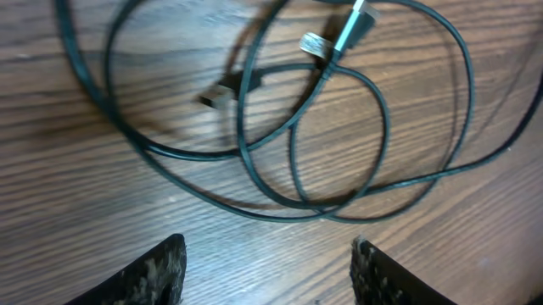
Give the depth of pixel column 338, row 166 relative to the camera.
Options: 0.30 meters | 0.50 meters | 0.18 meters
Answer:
0.18 meters
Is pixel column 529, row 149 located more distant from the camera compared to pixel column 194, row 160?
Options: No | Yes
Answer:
Yes
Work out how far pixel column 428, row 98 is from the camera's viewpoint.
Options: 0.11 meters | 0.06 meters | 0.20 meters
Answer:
0.20 meters
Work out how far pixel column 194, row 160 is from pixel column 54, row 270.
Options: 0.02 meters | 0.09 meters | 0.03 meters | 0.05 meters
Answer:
0.09 meters
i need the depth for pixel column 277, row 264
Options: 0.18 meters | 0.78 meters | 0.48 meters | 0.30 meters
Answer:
0.18 meters
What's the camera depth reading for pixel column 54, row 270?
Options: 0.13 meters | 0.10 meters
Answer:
0.13 meters
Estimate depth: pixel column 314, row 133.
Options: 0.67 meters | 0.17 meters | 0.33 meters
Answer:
0.17 meters
